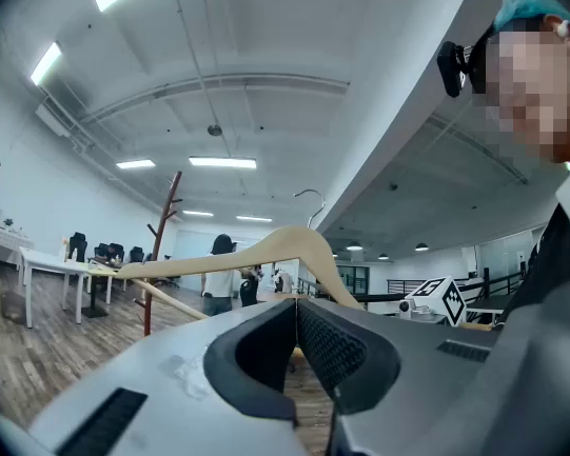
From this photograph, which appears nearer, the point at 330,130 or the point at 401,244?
the point at 330,130

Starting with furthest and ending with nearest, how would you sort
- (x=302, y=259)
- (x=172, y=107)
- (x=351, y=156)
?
(x=172, y=107)
(x=351, y=156)
(x=302, y=259)

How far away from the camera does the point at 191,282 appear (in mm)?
5320

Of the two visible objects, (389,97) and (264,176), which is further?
(264,176)

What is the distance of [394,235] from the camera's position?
5591 mm

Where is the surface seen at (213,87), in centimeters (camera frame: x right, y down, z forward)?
(-100.0, -189.6, 162.8)

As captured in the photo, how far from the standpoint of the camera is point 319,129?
95.16 inches

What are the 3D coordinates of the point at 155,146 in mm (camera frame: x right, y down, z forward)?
(-3185, -1939, 3014)

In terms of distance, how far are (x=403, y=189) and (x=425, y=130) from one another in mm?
1700

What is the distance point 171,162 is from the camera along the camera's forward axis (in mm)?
3663

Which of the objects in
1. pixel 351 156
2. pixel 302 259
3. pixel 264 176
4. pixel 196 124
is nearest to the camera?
pixel 302 259

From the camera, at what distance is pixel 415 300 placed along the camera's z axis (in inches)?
8.34

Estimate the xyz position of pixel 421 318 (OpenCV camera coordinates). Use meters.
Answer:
(0.211, 0.145, 0.181)

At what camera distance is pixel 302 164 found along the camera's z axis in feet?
11.313

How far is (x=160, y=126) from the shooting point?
2.454m

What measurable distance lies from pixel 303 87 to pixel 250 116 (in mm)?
1047

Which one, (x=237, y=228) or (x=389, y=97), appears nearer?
(x=389, y=97)

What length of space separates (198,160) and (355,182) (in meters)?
2.434

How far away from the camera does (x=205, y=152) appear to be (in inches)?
129.33

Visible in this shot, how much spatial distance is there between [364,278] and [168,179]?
7874 millimetres

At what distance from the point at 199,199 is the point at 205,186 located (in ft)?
4.466

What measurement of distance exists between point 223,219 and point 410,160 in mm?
6053

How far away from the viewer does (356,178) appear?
4.555 ft
